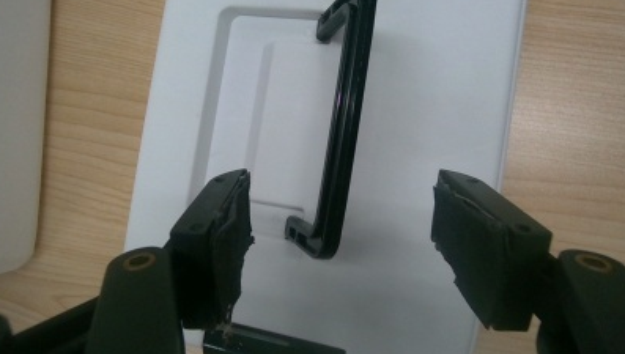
Prompt: For this image, determine the depth of the spot at pixel (493, 277). I need it in centimetres.
Response: 7.2 cm

Prompt: distance from camera to the spot at pixel (82, 107) (centimetres)?
Response: 21.7 cm

Prompt: Please tell me the depth of the spot at pixel (115, 189) as seen from the camera. I need it in centimetres.
Response: 21.1 cm

Prompt: I want to know how far the spot at pixel (303, 154) is from the camera. I need it in centimetres.
Response: 16.7 cm

